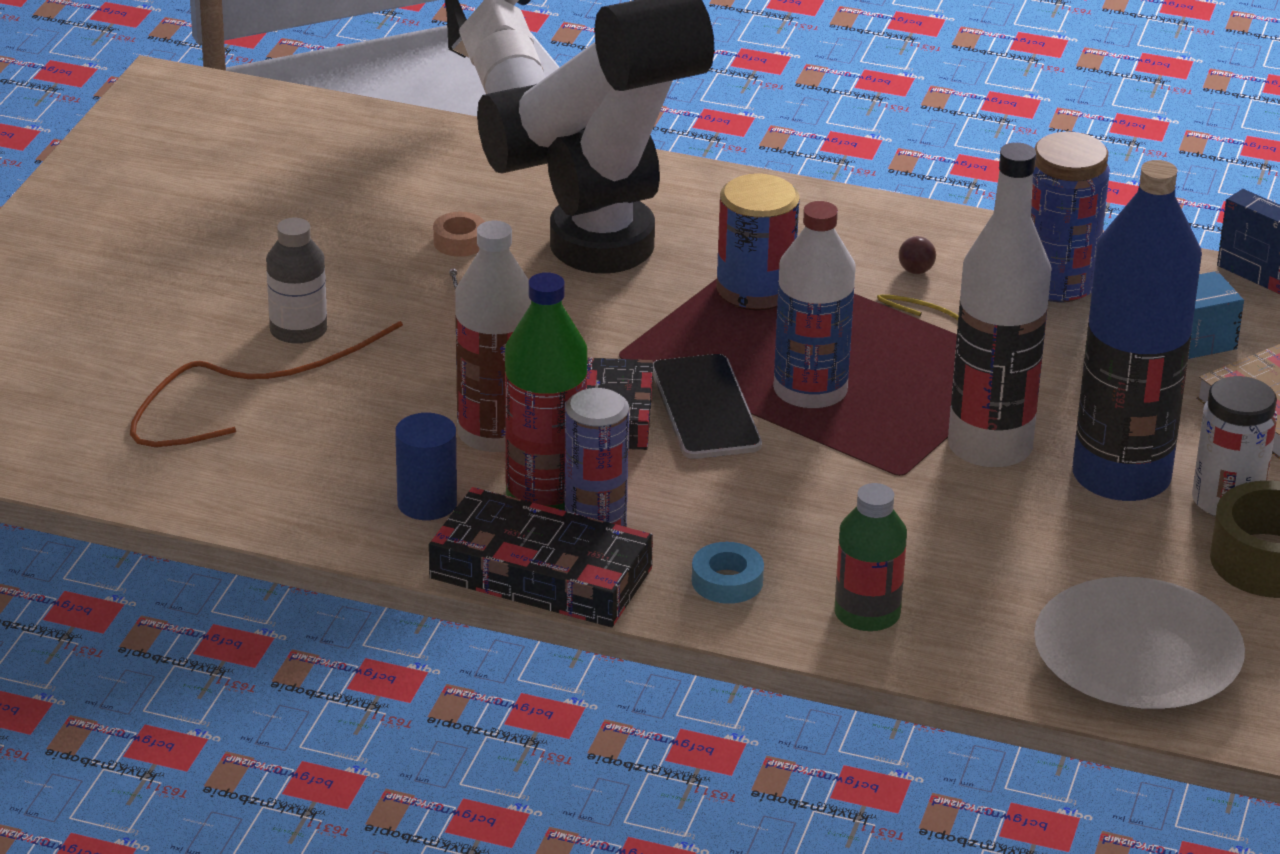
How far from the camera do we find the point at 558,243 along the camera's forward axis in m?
3.293

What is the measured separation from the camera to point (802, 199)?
340.8cm

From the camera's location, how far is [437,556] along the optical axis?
288.5cm

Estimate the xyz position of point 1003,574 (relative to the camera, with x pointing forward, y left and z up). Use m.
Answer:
(2.922, -0.308, -0.125)

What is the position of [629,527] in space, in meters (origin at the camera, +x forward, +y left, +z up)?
(2.966, 0.009, -0.086)

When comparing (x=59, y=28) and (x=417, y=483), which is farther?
(x=59, y=28)

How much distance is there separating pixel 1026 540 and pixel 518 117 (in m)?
0.666

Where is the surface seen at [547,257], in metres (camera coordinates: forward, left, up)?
(3.313, 0.089, 0.163)

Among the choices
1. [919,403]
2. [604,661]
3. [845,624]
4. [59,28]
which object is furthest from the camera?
[59,28]

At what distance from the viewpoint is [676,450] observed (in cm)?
305.9

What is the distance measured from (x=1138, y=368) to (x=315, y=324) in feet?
2.515

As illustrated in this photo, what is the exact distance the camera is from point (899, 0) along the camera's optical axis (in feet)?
17.855

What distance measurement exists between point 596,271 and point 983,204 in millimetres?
1754

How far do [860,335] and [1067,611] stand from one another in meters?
0.452

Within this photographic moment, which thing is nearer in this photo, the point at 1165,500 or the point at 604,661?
the point at 1165,500

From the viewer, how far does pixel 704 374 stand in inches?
123.60

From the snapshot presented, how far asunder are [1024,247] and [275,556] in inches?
27.07

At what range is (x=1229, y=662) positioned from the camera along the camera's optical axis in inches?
110.37

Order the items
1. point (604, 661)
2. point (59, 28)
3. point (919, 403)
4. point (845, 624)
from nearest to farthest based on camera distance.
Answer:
point (845, 624) < point (919, 403) < point (604, 661) < point (59, 28)

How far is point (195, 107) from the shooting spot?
3.533 meters

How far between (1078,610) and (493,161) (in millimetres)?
787

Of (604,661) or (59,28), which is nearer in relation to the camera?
(604,661)

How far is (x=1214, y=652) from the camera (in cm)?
282.4
